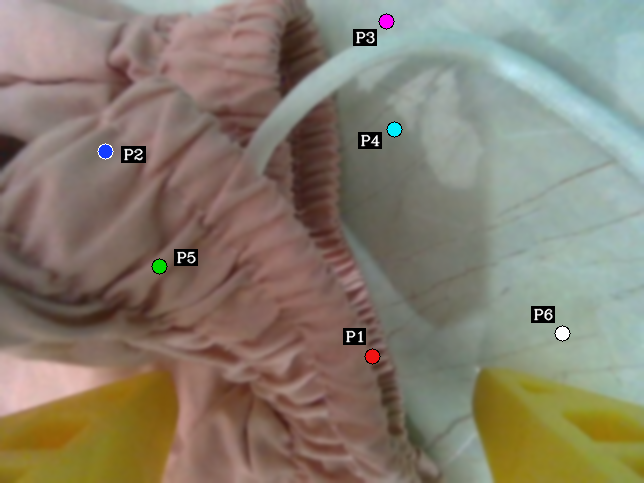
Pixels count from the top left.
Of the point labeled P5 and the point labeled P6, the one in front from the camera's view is the point labeled P5.
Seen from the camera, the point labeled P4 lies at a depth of 90 millimeters.
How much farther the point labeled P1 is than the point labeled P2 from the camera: 27 millimeters.
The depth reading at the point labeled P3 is 84 millimeters.
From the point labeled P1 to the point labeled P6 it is 43 millimeters.
